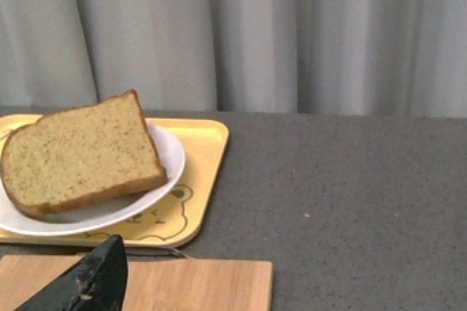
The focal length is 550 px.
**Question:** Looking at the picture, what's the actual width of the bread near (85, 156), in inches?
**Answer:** 5.7 in

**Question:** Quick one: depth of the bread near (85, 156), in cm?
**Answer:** 53.2 cm

